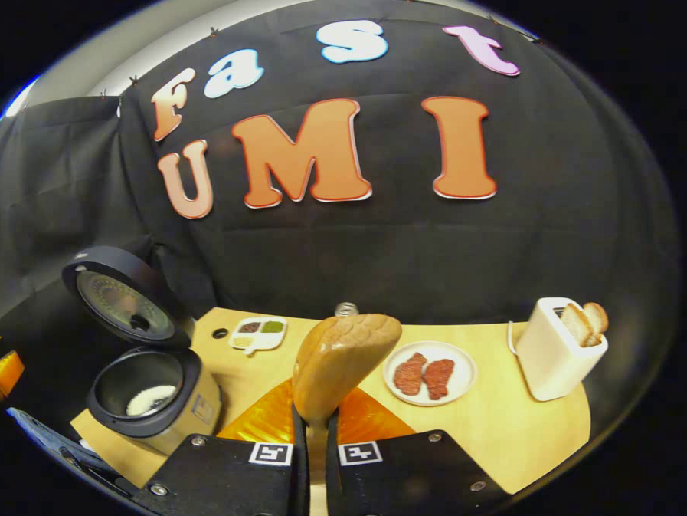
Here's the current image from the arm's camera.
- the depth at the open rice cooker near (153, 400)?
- 0.304 metres
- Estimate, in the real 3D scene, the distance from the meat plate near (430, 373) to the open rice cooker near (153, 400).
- 0.590 metres
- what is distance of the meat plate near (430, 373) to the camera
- 0.450 metres
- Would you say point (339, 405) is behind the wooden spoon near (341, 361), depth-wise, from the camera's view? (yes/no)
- Yes
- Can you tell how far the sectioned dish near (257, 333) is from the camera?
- 0.647 metres
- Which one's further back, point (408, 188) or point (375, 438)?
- Point (408, 188)
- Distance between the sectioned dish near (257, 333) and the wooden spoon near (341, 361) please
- 0.655 metres
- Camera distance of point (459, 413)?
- 0.337 metres
